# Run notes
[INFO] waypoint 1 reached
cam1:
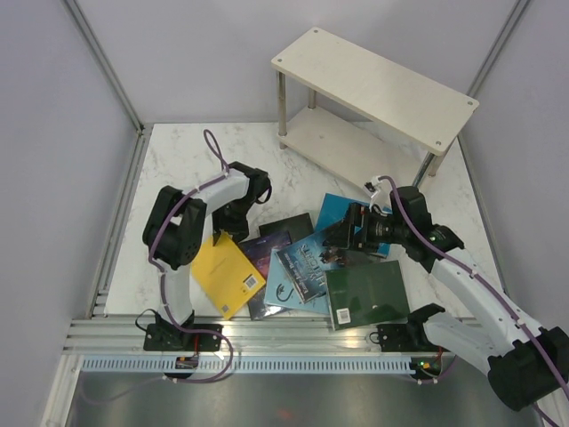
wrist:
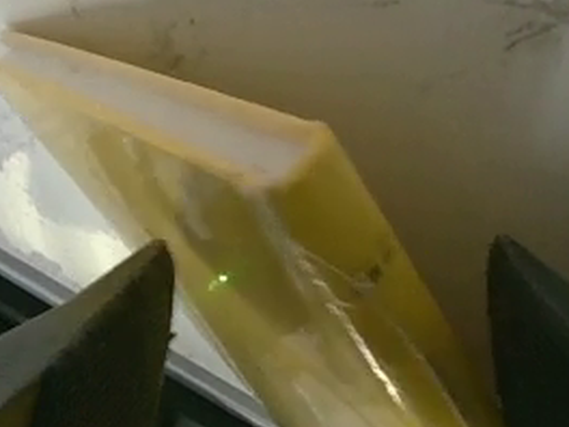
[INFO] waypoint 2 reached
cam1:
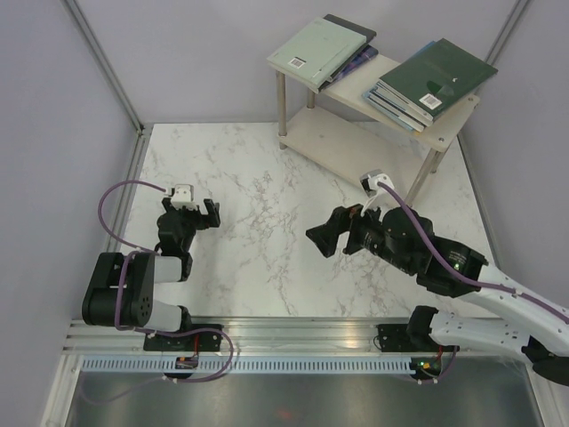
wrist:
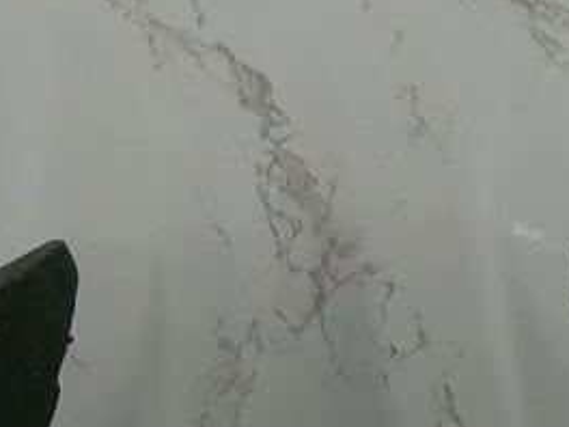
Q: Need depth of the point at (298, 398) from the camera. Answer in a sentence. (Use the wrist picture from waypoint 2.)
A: The point at (298, 398) sits about 0.215 m away.
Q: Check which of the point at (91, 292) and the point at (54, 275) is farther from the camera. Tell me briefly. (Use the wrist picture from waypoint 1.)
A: The point at (54, 275).
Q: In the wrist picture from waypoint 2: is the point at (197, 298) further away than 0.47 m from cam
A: No.
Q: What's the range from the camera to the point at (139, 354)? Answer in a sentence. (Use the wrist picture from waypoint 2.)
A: It's roughly 0.218 m from the lens.
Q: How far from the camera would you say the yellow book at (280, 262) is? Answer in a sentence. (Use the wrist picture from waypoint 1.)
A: It's about 0.131 m away.
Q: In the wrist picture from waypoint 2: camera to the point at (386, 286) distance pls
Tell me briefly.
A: 0.228 m, roughly.
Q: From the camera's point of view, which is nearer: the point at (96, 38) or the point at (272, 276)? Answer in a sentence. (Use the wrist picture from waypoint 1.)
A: The closer one is the point at (272, 276).
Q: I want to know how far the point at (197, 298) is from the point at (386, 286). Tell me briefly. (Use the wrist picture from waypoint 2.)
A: Around 0.050 m, point to point.
